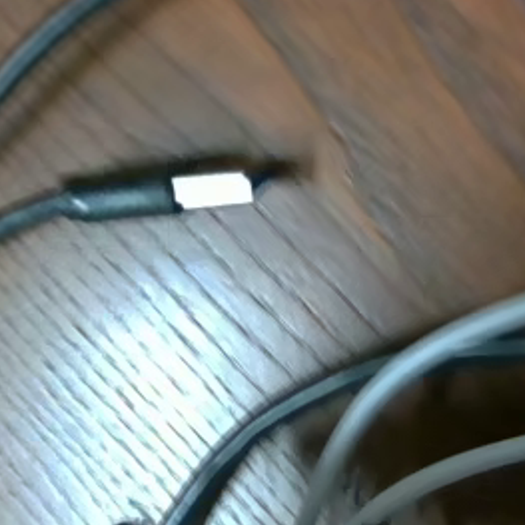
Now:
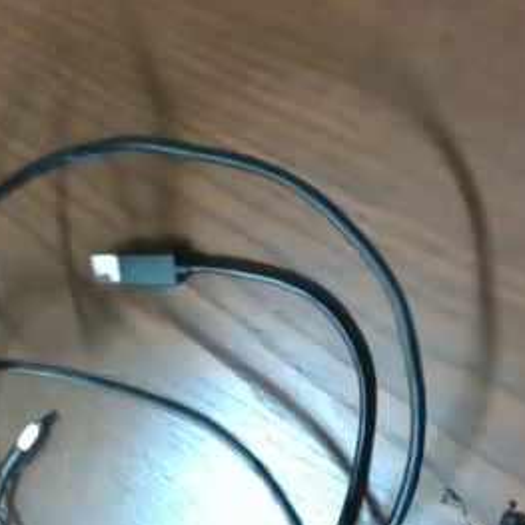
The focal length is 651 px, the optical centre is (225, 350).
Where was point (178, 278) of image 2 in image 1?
out of view
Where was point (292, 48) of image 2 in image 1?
out of view
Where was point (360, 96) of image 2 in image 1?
out of view
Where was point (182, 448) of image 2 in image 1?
[135, 270]
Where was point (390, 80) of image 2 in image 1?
out of view
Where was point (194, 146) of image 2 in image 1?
out of view
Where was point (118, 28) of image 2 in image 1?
out of view
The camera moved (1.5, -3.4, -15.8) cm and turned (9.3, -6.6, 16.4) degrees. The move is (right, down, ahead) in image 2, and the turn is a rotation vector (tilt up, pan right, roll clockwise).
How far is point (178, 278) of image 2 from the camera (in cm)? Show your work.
In image 1: out of view, so can't triangulate
Estimated depth ≈ 26.6 cm
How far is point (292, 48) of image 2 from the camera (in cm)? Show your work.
In image 1: out of view, so can't triangulate
Estimated depth ≈ 23.3 cm
